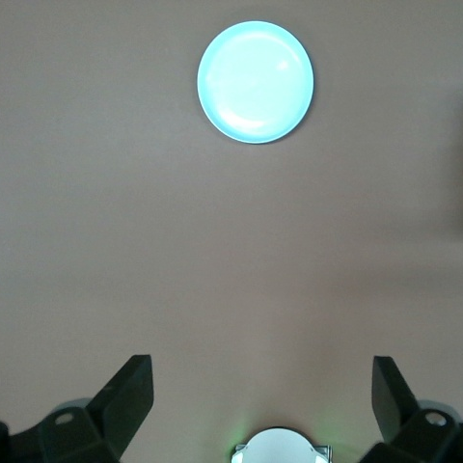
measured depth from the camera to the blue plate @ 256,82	605 millimetres.
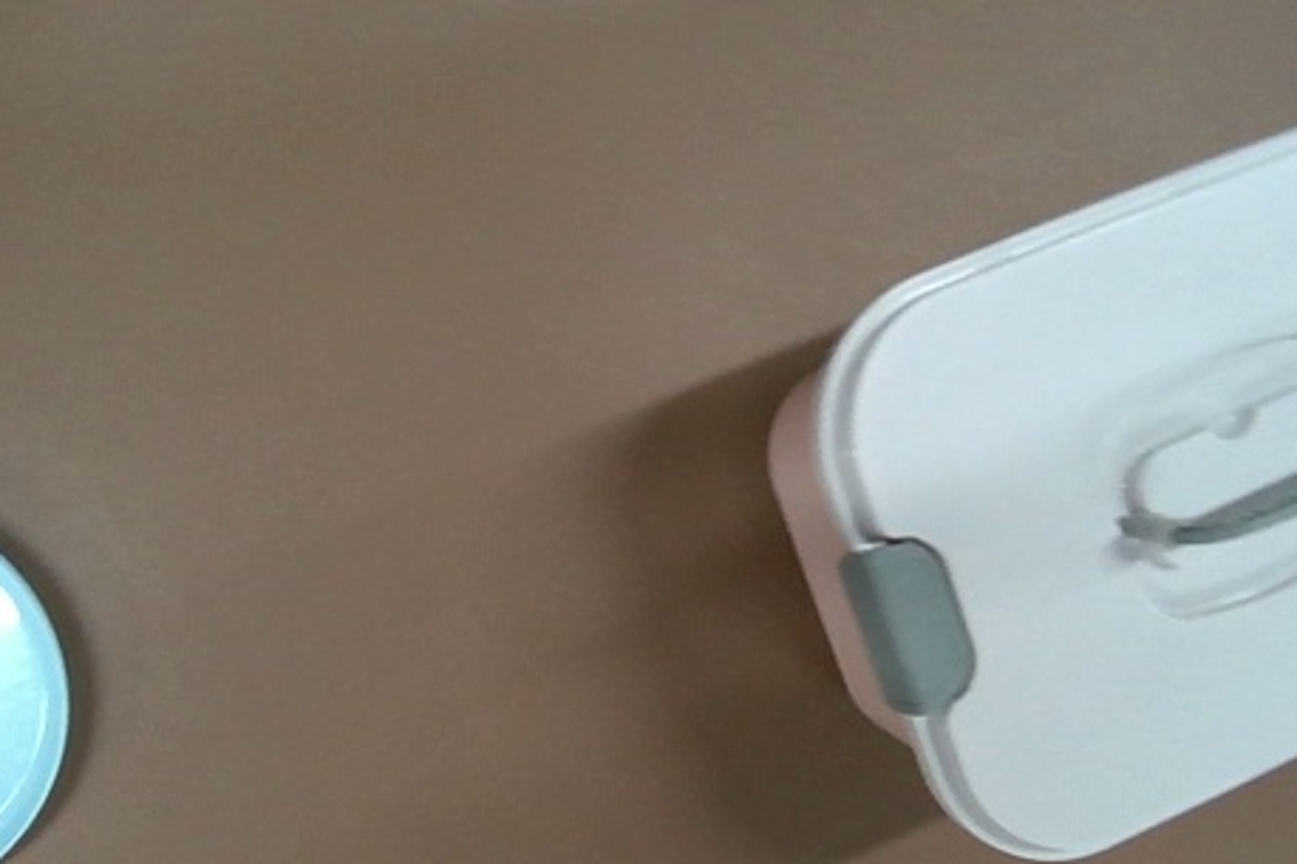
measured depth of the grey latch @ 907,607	403 millimetres.
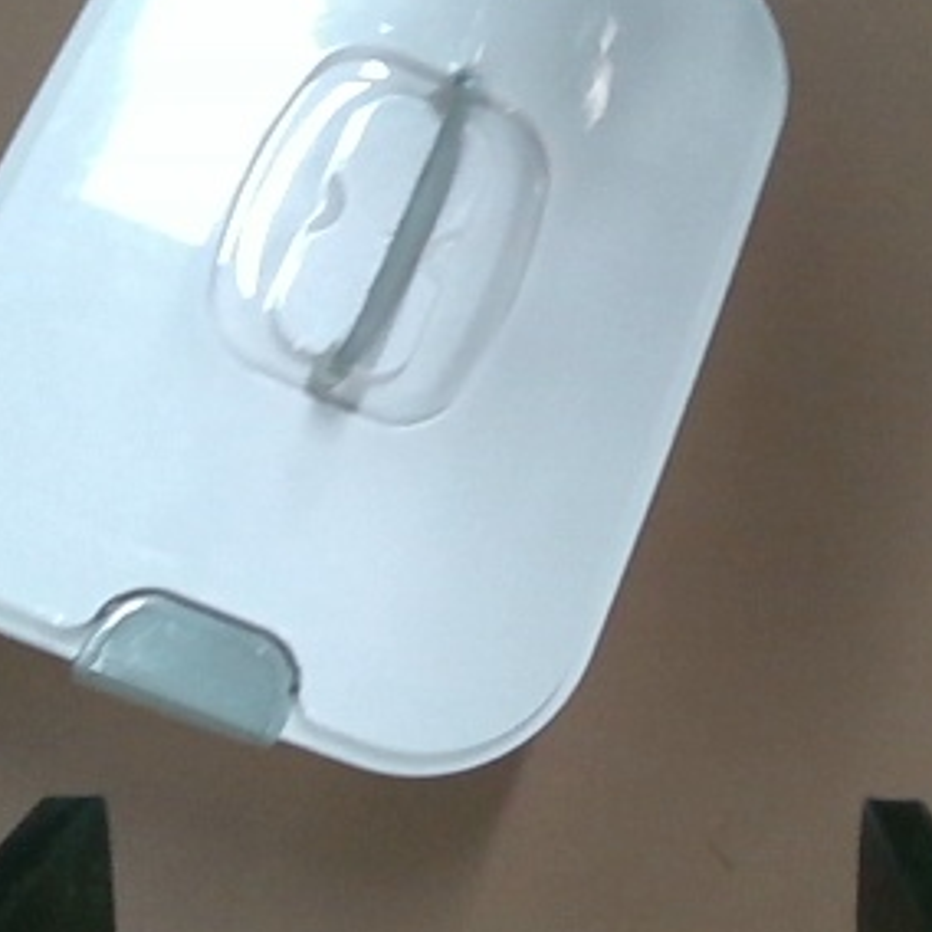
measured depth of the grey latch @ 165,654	386 millimetres.
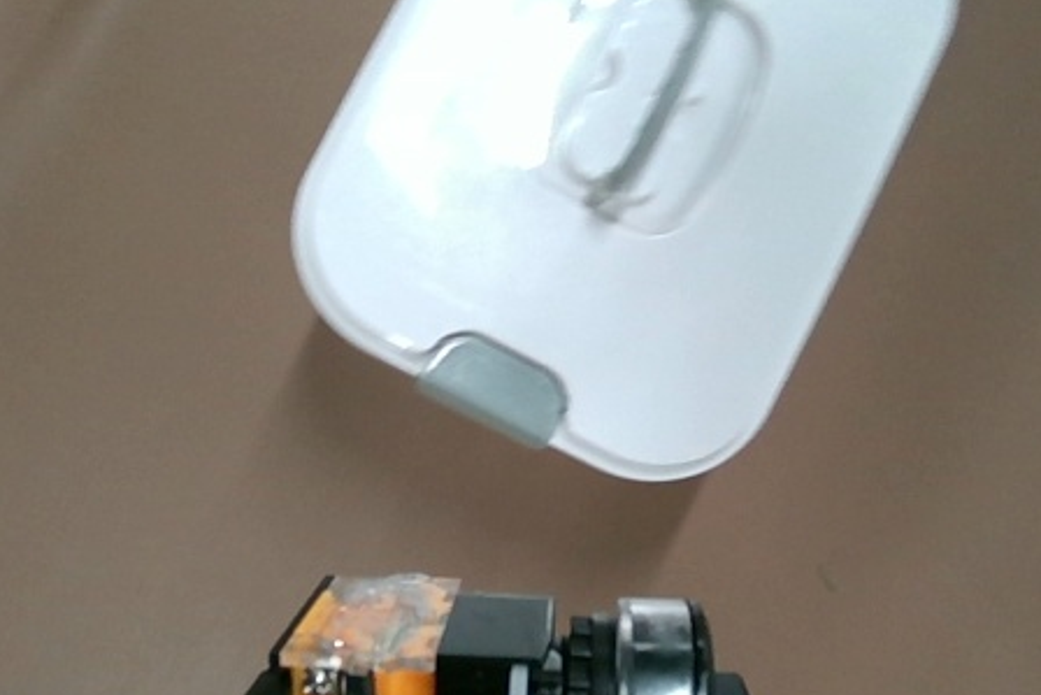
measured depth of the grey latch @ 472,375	400 millimetres.
